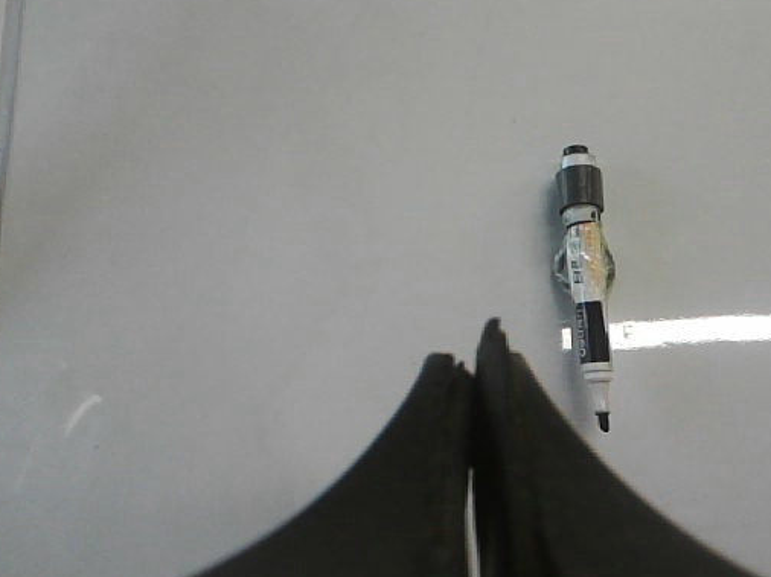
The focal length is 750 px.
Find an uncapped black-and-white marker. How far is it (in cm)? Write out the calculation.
Location: (584, 286)
Endpoints: (583, 145), (583, 379)
Apparent size = 379 − 145 = 234 px
Real size ≈ 11.6 cm
Distance from the camera = focal length × real size ÷ apparent size = 750 × 11.6 ÷ 234 = 37.2 cm
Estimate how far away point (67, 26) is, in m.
0.422
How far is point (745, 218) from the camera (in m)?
0.382
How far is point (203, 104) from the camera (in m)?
0.410
